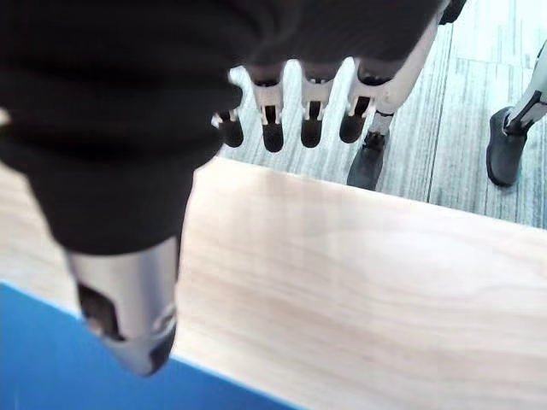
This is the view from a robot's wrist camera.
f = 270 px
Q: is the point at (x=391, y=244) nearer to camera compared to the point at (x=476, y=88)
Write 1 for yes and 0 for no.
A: 1
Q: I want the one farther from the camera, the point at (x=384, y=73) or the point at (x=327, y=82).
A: The point at (x=327, y=82).
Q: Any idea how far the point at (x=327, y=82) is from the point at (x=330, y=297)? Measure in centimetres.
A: Around 11.3 cm.
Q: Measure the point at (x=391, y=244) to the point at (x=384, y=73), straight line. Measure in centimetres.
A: Around 8.8 cm.
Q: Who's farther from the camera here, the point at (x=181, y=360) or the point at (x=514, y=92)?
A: The point at (x=514, y=92).
